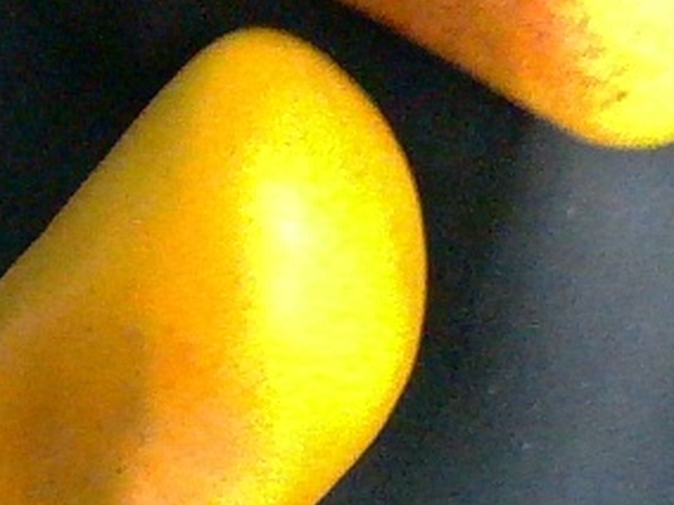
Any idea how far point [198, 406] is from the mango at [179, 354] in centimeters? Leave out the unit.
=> 0.8
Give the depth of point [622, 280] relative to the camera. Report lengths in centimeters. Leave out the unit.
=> 16.1
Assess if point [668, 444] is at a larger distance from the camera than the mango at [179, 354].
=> Yes
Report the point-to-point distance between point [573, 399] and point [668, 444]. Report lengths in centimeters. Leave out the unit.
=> 1.7
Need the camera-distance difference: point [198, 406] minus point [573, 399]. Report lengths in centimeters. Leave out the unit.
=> -4.1
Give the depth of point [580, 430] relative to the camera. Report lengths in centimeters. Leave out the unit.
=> 16.9
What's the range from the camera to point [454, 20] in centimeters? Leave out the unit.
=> 12.6
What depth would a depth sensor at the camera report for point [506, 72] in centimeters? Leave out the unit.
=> 13.0
